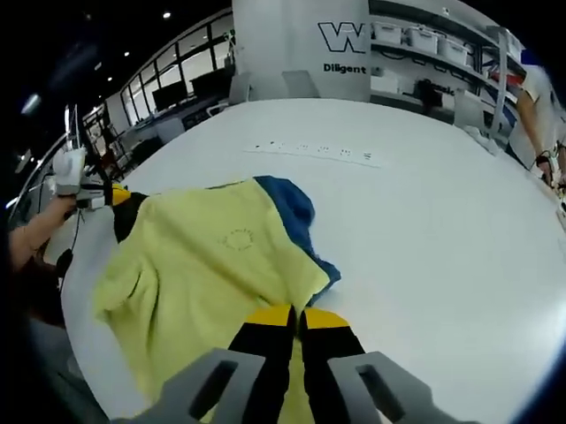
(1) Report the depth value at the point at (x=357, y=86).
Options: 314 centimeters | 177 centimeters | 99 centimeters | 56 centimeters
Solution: 177 centimeters
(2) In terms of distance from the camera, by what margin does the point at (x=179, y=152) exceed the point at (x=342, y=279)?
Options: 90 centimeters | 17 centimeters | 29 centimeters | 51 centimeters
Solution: 29 centimeters
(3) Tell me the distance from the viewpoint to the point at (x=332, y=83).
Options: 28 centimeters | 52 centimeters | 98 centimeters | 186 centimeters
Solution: 186 centimeters
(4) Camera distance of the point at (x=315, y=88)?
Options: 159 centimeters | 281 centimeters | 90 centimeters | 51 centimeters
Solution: 159 centimeters
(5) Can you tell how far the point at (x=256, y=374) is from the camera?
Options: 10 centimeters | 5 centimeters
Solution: 5 centimeters
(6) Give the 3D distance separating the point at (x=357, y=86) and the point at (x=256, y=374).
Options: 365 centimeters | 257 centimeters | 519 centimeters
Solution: 257 centimeters
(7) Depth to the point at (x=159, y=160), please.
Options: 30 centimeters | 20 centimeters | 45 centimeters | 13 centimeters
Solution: 45 centimeters
